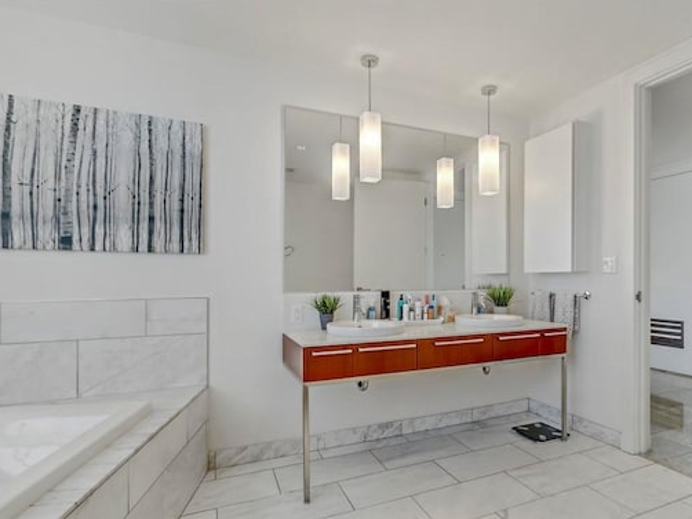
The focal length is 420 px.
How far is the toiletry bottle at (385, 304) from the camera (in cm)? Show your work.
Opposite edges: (385, 290), (385, 319)
True size ≈ 19.4 cm
Apparent size = 319 − 290 = 29 px
Distance = focal length × true size / apparent size = 420 × 19.4 / 29 = 281.0 cm
